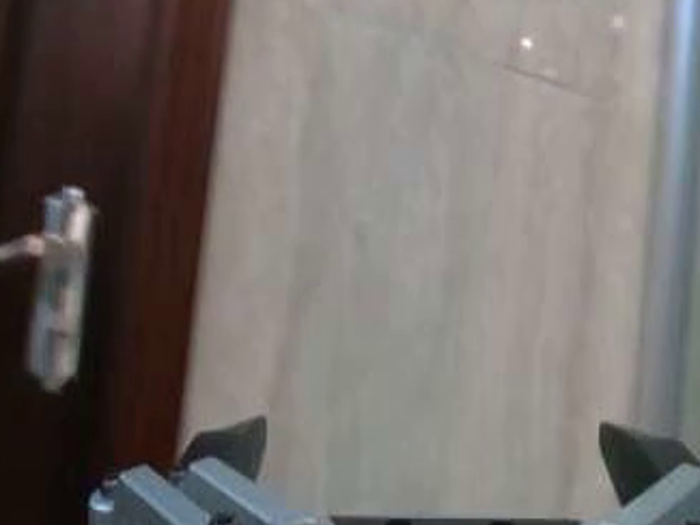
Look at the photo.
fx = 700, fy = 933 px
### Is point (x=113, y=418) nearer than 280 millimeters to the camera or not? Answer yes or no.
No.

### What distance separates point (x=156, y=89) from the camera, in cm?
64

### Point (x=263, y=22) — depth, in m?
0.67

